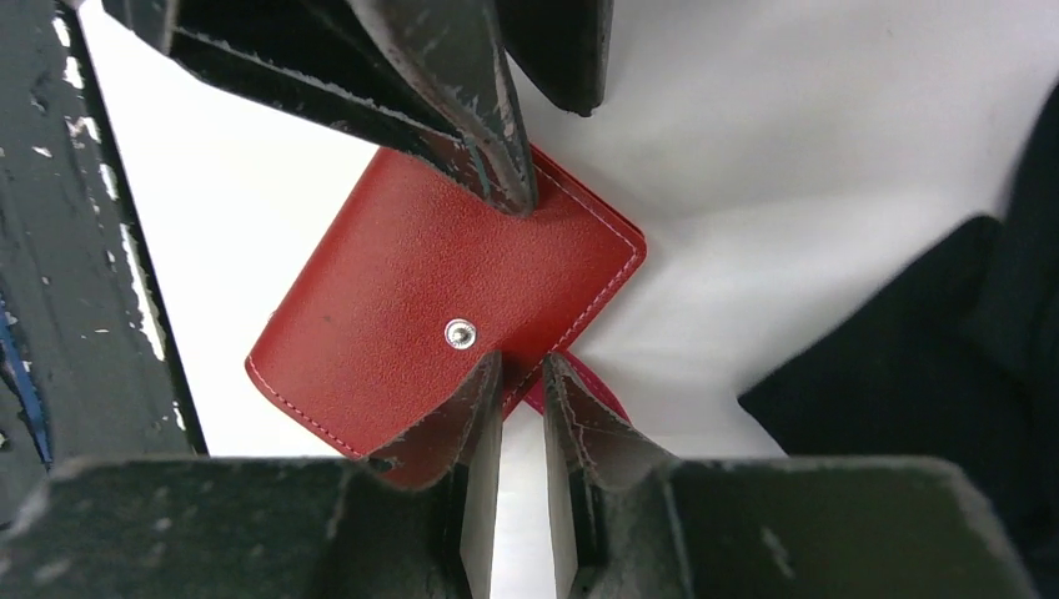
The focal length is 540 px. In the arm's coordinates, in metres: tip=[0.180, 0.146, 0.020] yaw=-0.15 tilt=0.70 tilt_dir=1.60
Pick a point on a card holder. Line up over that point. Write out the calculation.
Card holder: at (438, 281)
Where the gripper would land: (521, 360)
Offset right in the picture ≈ -0.023 m
Offset up in the picture ≈ 0.022 m
Picture right, in the arm's axes = (cos(yaw), sin(yaw)) = (cos(-0.15), sin(-0.15)) = (0.989, -0.149)
Picture up, in the arm's axes = (-sin(yaw), cos(yaw)) = (0.149, 0.989)
Move = offset right × picture right + offset up × picture up = -0.023 × (0.989, -0.149) + 0.022 × (0.149, 0.989) = (-0.019, 0.025) m
New position = tip + move = (0.180, 0.146) + (-0.019, 0.025) = (0.161, 0.171) m
Distance to move = √((-0.019)² + 0.025²) = 0.031 m
Lined up already (within 0.02 m)? 0.031 ≥ 0.02, so no
